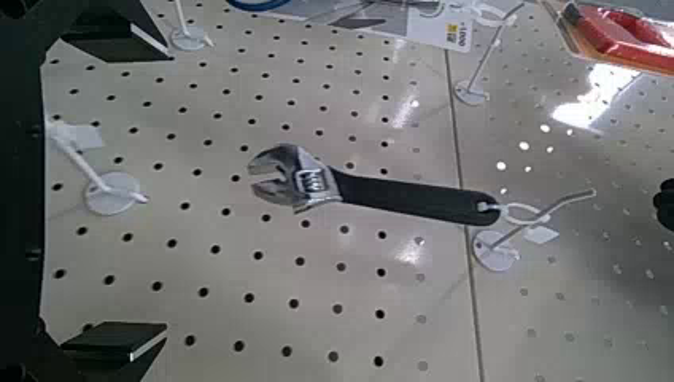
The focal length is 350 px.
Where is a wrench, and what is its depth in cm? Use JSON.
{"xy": [310, 187], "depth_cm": 19.1}
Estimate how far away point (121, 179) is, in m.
0.244
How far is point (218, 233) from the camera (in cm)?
23.9
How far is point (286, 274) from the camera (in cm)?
23.2
